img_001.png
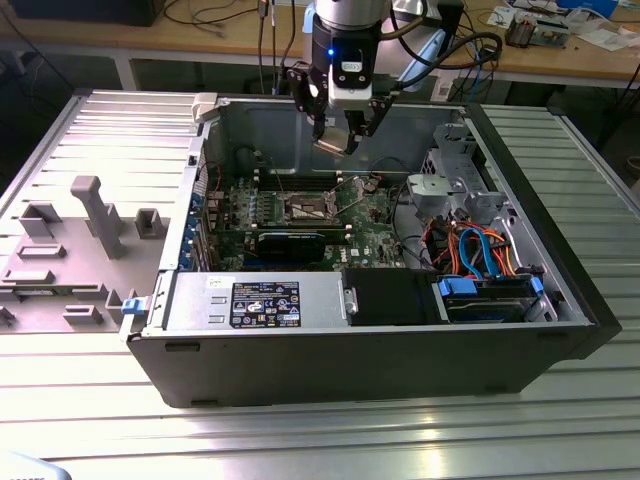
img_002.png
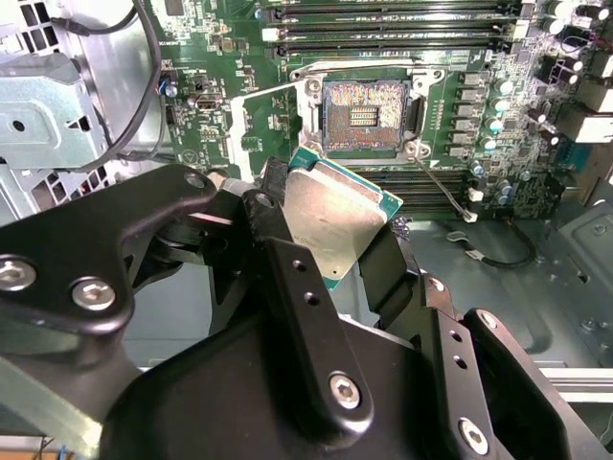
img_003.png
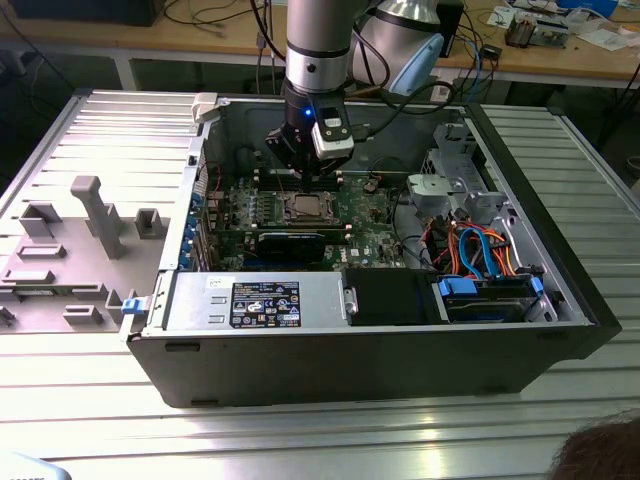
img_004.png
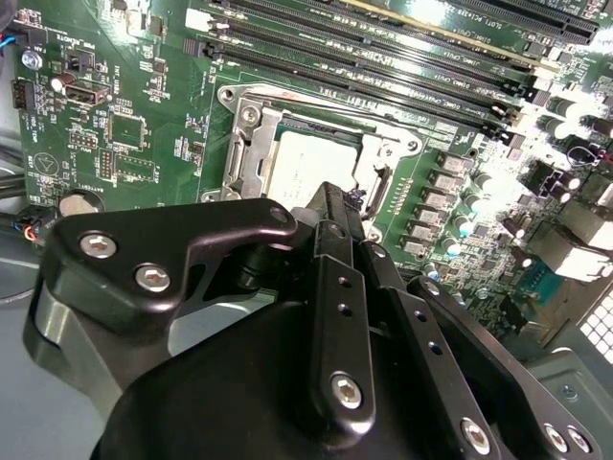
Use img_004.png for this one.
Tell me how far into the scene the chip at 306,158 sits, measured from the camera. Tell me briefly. 0.186 m.
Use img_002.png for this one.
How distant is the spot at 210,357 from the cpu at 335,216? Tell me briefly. Around 0.088 m, point to point.
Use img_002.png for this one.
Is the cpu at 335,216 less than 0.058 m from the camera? no
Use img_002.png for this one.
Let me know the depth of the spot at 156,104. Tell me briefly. Somewhere near 0.279 m.
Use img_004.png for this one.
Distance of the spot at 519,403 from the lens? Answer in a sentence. The spot at 519,403 sits about 0.085 m away.
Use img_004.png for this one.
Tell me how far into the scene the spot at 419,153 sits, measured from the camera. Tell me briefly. Roughly 0.194 m.
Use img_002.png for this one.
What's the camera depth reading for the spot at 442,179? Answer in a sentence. The depth is 0.295 m.
